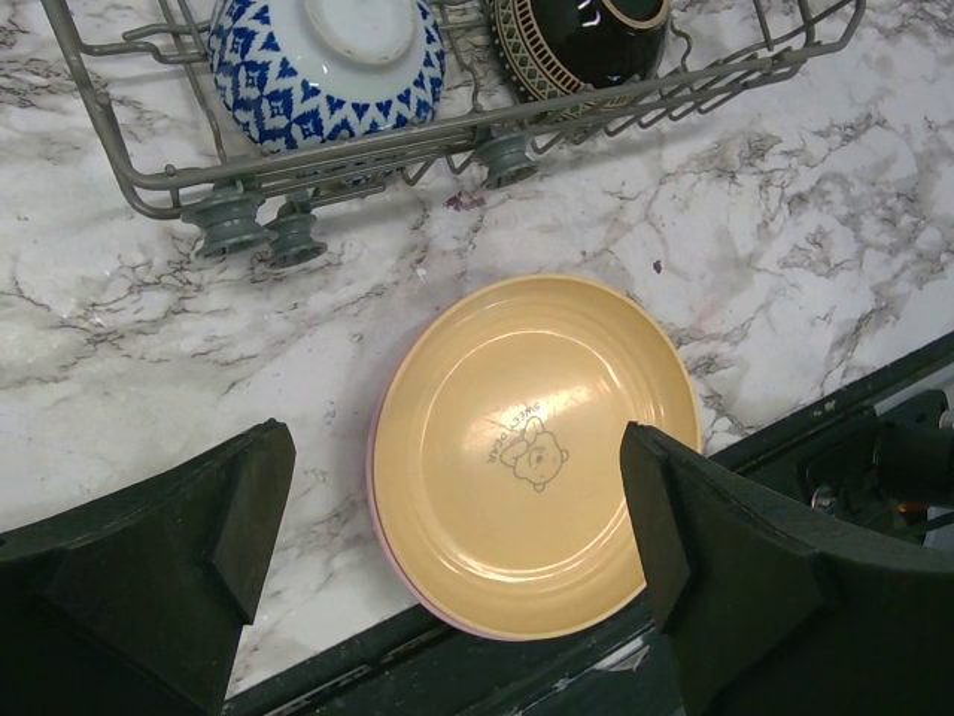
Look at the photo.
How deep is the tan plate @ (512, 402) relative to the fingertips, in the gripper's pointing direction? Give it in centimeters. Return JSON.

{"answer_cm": 11.8}

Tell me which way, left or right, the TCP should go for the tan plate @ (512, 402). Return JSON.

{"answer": "right"}

